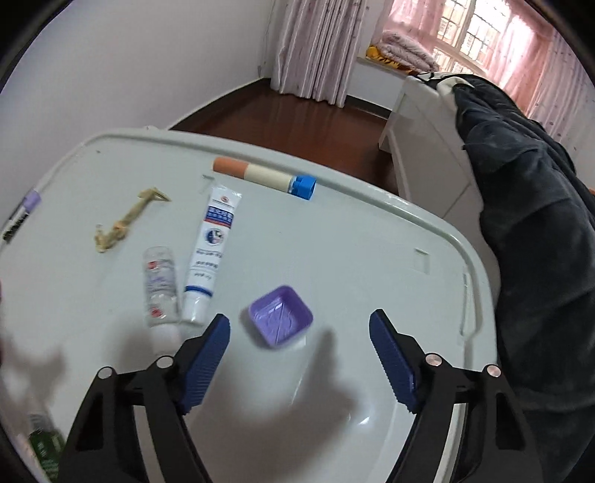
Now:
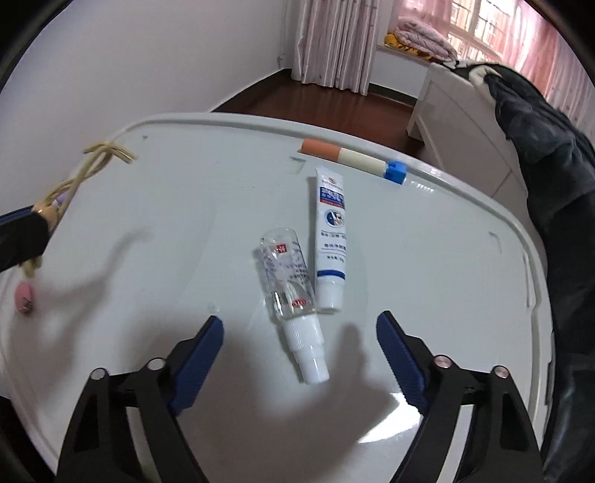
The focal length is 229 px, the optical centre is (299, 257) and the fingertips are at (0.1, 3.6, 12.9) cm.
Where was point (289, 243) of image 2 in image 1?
[159, 260]
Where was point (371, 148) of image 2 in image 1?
[288, 163]
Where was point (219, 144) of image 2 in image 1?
[151, 161]
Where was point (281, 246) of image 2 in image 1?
[152, 262]
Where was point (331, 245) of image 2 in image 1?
[203, 263]
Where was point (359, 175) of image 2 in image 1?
[263, 191]
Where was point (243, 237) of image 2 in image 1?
[139, 253]
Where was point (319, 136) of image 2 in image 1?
[239, 152]
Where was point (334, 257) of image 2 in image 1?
[201, 274]
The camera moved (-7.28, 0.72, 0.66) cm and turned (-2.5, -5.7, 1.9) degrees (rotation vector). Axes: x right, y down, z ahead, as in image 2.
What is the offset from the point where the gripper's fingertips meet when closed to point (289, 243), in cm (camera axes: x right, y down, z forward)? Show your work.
In image 1: (159, 260)
Lens distortion: too large to triangulate
Depth by eye ≈ 14.0 cm
Right of the camera = (x - centre x) · depth / focal length = (289 - 299) · 14.0 / 229 = -0.6 cm
Down from the camera = (y - centre y) · depth / focal length = (243 - 257) · 14.0 / 229 = -0.9 cm
Offset = (right, down, depth) - fingertips = (-0.6, -0.9, 14.0) - (0.1, 3.6, 12.9) = (-0.7, -4.5, 1.1) cm
Between the fingers? no
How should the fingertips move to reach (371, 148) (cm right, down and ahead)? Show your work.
In image 1: (288, 163)
Lens distortion: too large to triangulate
Depth by eye ≈ 21.6 cm
Right of the camera ≈ 7.6 cm
Down from the camera ≈ -11.7 cm
Offset = (right, down, depth) - fingertips = (7.6, -11.7, 21.6) - (0.1, 3.6, 12.9) = (7.5, -15.3, 8.7) cm
Between the fingers? no
